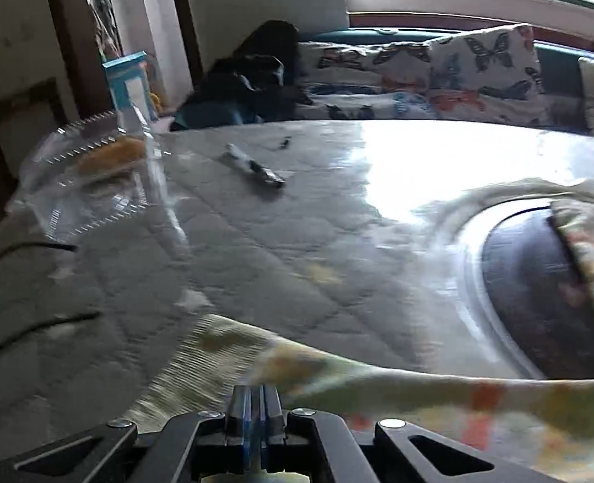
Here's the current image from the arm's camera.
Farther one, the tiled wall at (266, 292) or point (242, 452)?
There isn't a tiled wall in this view.

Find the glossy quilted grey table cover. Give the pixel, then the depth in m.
(277, 251), 0.273 m

